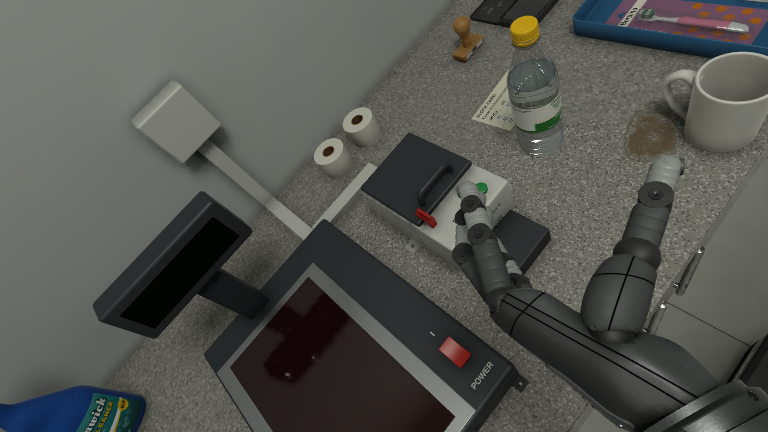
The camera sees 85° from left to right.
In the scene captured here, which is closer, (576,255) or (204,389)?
(576,255)

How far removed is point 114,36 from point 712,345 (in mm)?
1539

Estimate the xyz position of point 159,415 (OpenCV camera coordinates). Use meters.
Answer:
(-0.361, 0.320, 0.679)

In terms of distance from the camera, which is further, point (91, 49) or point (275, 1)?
point (275, 1)

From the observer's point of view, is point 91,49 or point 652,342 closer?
point 652,342

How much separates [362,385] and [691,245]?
0.43 m

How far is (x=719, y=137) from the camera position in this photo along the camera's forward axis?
51.5 cm

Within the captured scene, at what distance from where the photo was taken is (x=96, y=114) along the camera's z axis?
0.57 meters

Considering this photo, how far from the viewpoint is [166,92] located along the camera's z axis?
596mm

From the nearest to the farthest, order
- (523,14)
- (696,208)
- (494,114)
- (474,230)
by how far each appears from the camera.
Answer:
(474,230)
(696,208)
(494,114)
(523,14)

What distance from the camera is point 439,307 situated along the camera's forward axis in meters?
0.54

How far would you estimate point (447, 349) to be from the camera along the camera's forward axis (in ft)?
1.61

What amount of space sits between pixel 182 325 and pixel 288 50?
51.8 cm

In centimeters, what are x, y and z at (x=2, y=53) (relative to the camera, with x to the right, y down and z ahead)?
(-43.5, -18.5, 48.3)

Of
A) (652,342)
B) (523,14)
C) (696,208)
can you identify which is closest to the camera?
(652,342)

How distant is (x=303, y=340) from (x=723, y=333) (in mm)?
1235

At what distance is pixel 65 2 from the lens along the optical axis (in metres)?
0.50

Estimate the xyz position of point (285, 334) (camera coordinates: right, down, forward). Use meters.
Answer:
(-0.140, 0.169, 0.601)

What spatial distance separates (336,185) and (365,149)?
8.9 centimetres

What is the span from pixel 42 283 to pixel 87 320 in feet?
0.33

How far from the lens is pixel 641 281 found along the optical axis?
6.91 inches

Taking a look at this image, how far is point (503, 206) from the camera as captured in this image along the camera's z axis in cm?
56.8

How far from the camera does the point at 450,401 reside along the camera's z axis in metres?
0.47
